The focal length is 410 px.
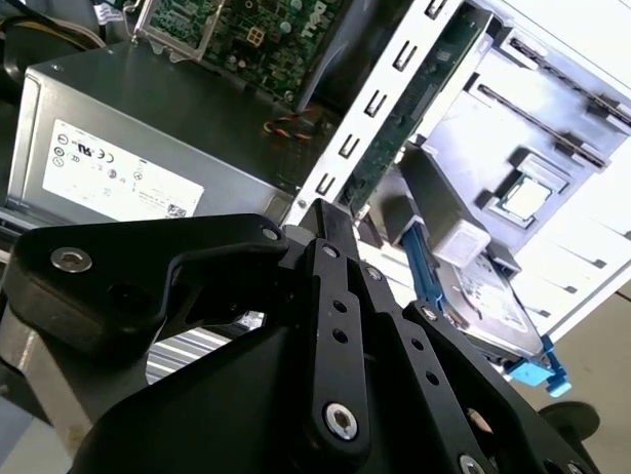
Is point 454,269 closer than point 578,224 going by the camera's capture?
Yes

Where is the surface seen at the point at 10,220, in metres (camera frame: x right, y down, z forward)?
(-0.165, -0.009, 0.215)

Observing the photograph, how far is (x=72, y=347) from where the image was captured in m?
0.066

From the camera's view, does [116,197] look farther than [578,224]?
No

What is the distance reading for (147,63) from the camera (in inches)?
10.37

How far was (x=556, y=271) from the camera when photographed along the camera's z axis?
0.436 metres

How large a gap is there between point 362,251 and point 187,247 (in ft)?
0.640

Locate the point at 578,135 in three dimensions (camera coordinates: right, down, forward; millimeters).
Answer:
(227, -88, 351)

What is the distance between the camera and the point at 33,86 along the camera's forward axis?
0.187 metres

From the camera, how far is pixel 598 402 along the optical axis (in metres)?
1.801

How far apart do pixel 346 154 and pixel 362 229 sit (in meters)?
0.108

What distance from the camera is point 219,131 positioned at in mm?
235

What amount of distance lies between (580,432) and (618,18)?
2.190 metres

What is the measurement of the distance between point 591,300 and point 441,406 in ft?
1.574

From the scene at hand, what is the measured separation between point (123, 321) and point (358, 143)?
143mm

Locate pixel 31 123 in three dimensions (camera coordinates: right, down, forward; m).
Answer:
(-0.141, -0.056, 0.197)

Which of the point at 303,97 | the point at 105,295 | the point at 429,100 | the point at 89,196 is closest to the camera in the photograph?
the point at 105,295

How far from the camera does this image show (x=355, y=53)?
0.181m

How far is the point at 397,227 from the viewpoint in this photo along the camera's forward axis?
369 mm

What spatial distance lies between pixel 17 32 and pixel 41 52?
0.061 ft

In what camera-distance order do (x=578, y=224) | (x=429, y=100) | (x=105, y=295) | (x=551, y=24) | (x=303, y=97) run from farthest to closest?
1. (x=578, y=224)
2. (x=551, y=24)
3. (x=429, y=100)
4. (x=303, y=97)
5. (x=105, y=295)

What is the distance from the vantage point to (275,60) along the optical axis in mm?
312
